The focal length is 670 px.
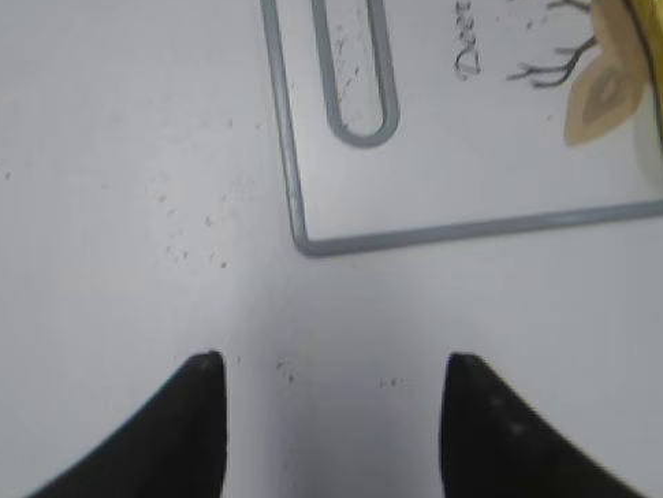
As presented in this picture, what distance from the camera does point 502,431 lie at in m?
0.10

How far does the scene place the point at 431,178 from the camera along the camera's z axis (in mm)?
357

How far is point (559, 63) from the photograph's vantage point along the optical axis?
360 millimetres

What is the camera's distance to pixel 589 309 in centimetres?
36.5

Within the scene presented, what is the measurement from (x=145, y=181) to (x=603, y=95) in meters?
0.25

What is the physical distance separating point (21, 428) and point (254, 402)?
0.12 metres

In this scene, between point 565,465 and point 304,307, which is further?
point 304,307

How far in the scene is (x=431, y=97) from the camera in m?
0.36

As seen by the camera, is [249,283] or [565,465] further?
[249,283]

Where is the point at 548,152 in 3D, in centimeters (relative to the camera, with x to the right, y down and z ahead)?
(11.6, -5.2, 35.9)

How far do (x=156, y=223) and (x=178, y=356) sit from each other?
0.07 meters

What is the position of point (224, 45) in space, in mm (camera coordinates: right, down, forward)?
(-58, -110, 359)

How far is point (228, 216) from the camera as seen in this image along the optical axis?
1.173ft

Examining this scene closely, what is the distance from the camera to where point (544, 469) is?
87 mm

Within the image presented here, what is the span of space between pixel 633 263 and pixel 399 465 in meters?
0.17

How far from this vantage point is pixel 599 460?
8.5cm

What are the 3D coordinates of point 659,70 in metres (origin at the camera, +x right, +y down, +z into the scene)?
(0.169, -0.092, 0.349)

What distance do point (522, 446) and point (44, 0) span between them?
0.35 m

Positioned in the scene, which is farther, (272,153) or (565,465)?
(272,153)

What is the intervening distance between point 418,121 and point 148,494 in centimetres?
29.3

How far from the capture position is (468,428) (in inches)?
4.77
